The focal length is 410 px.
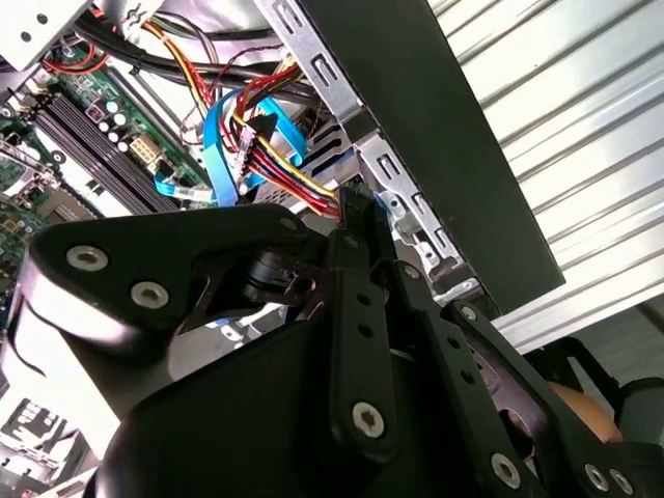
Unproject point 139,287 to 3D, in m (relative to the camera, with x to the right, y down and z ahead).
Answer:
(-0.033, 0.007, 0.071)

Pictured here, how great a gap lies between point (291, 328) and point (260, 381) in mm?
17

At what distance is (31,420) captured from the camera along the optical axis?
36.4 cm

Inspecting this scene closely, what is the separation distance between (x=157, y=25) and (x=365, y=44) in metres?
0.165

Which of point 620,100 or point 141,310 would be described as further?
point 620,100

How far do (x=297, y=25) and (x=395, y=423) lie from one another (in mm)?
135

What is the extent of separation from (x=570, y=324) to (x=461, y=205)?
1.206 ft

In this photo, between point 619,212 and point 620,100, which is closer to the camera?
point 620,100

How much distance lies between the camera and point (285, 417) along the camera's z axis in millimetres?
68

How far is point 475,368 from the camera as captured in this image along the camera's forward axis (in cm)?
9.0

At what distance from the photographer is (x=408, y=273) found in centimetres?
12.6

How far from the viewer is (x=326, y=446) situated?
6.1 centimetres

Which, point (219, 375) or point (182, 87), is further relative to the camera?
point (182, 87)

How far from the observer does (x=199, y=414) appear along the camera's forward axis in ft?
0.201

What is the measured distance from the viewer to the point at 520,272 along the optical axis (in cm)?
20.1

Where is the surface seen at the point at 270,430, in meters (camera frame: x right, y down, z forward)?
(-0.010, 0.029, 0.064)

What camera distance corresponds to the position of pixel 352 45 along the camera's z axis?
5.69 inches

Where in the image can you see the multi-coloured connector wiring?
[281,156]
